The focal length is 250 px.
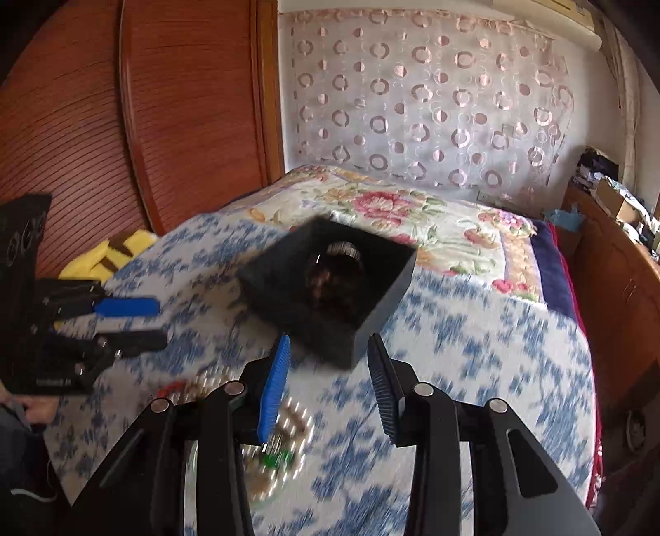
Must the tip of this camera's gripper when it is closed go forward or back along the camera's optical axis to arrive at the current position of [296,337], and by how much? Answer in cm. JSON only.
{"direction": "forward", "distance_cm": 9.1}

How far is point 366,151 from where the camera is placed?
6.147 feet

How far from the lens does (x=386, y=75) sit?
1.398 metres

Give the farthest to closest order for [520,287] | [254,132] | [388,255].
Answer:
[254,132]
[520,287]
[388,255]

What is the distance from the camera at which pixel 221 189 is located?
1058mm

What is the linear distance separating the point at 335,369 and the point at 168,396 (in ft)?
0.492

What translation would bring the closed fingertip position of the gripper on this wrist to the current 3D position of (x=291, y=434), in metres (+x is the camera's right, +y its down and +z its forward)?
(-0.028, 0.076, 0.028)

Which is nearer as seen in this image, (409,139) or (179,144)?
(179,144)

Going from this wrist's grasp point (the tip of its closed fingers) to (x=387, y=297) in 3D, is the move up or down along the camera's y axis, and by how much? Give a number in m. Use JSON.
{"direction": "up", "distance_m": 0.021}

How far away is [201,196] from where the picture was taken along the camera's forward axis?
962 millimetres

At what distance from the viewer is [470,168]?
157.1 centimetres

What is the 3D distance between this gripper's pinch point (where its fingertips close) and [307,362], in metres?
0.092

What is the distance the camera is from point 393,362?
0.092 metres

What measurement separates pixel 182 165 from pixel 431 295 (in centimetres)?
100.0

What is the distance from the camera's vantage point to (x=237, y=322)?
24.6 cm

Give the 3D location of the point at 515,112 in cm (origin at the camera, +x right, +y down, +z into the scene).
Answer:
(130.6, -116.1, 112.6)

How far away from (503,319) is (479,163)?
1822 millimetres

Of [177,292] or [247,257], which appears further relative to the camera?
[247,257]

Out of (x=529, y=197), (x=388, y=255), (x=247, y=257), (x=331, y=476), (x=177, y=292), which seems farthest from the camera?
(x=529, y=197)

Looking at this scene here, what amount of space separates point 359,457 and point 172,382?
175 millimetres

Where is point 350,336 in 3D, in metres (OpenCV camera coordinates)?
(0.014, 0.039, 0.167)

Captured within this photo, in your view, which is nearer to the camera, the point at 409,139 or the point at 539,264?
the point at 539,264

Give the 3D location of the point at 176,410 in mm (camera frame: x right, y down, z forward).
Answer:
(-51, 44, 65)

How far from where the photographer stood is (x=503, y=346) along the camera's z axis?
206 mm

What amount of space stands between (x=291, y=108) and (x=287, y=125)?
172mm

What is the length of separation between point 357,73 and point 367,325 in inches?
81.03

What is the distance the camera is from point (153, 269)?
321mm
